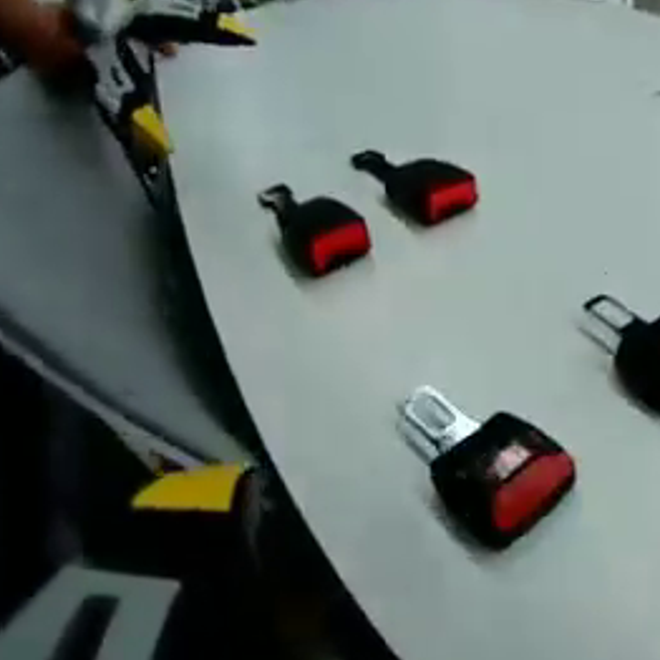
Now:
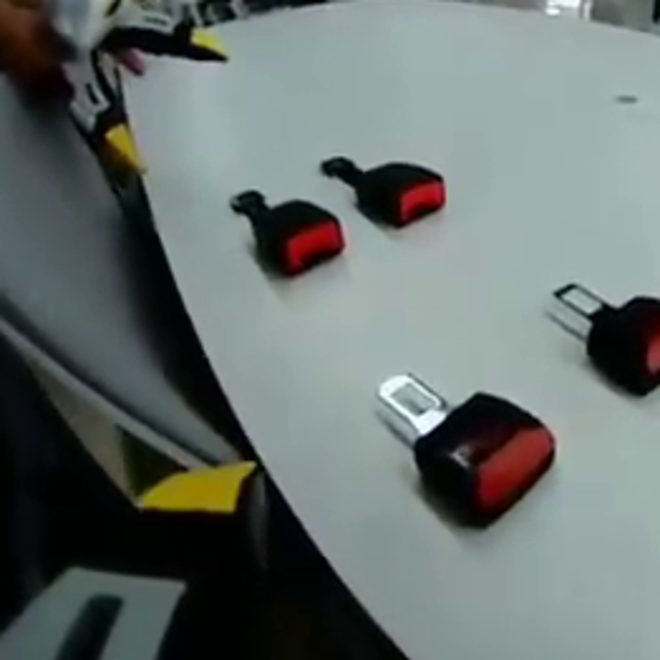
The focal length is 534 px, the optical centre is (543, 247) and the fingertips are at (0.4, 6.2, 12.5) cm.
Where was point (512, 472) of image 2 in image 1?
[530, 496]
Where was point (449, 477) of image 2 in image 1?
[466, 498]
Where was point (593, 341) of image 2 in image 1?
[621, 357]
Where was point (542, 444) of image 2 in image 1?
[562, 469]
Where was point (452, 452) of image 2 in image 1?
[470, 473]
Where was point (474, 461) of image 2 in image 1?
[492, 483]
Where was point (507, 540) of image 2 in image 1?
[523, 561]
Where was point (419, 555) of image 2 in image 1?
[433, 575]
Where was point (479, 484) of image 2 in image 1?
[496, 507]
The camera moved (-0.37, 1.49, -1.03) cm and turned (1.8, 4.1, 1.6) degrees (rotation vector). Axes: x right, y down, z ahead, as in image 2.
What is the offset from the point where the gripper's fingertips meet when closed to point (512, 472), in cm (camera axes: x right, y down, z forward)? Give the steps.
Match in image 1: (530, 496)
Lens distortion: too large to triangulate
Estimated depth ≈ 20.8 cm
Right of the camera ≈ -1.3 cm
Down from the camera ≈ 9.4 cm
Offset = (right, down, depth) − fingertips = (-1.3, 9.4, 20.8) − (0.4, 6.2, 12.5) = (-1.7, 3.2, 8.3) cm
Would the fingertips close on that exact spot? no
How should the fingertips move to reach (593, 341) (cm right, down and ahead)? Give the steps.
Match in image 1: (621, 357)
Lens distortion: small
Corrected for the turn = (621, 357) rotated by (-1.8, -4.1, -1.6) degrees = (586, 372)
Disparity in y = 372 − 341 = 31 px
Pixels from centre = 372 − 247 = 125 px
Depth = (focal length × move down − pixels from centre × move ahead) ÷ disparity = (534 × 1.49 − 125 × (-1.03)) ÷ 31 = (795.66 − (-128.75)) ÷ 31 = 924.41 ÷ 31 = 29.8 cm
Right of the camera = (x − centre x) × depth ÷ focal length = (593 − 543) × 29.8 ÷ 534 = 2.8 cm
Down from the camera = (y − centre y) × depth ÷ focal length = (341 − 247) × 29.8 ÷ 534 = 5.2 cm
Offset = (right, down, depth) − fingertips = (2.8, 5.2, 29.8) − (0.4, 6.2, 12.5) = (2.4, -1.0, 17.3) cm
Would the fingertips close on that exact spot? no
